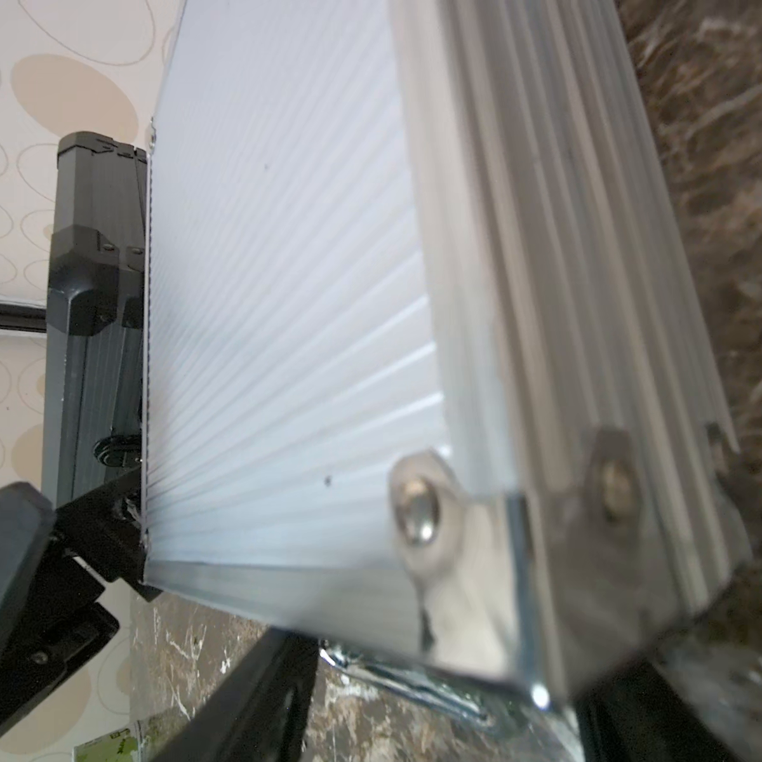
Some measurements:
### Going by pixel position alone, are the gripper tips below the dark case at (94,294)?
yes

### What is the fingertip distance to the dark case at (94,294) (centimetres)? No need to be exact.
30 centimetres

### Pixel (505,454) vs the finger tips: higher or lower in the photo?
higher

